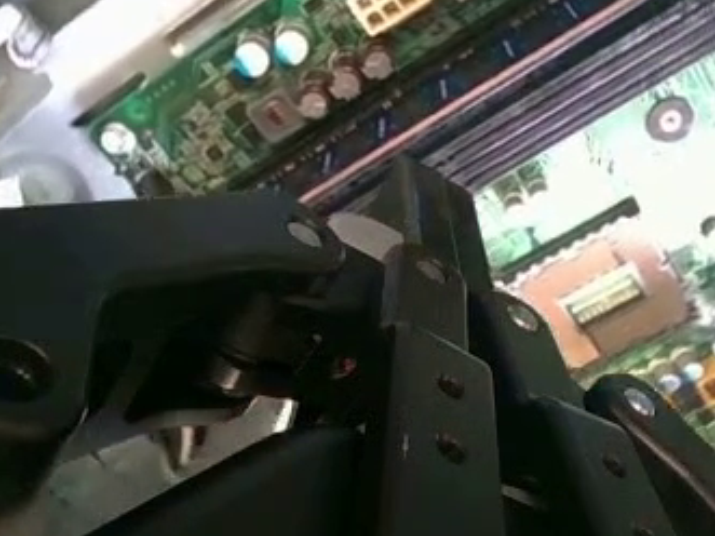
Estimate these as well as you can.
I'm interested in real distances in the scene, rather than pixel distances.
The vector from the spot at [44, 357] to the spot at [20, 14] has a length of 145 mm.
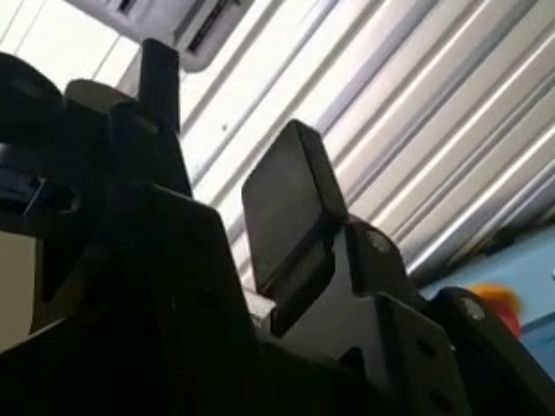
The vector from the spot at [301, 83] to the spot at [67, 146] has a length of 273 mm.
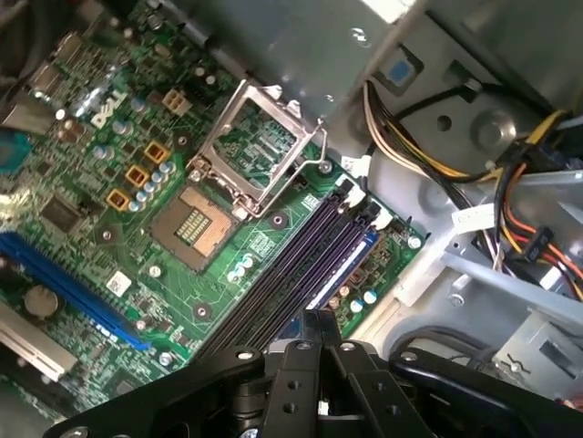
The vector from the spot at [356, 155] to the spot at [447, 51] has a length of 86 mm.
